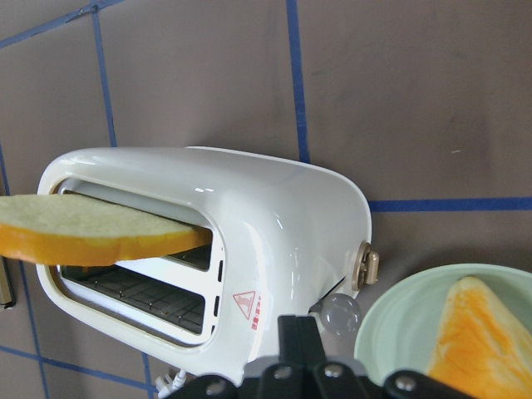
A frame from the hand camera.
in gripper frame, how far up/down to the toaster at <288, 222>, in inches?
1.6 in up
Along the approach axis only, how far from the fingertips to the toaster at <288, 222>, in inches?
Roughly 2.1 in
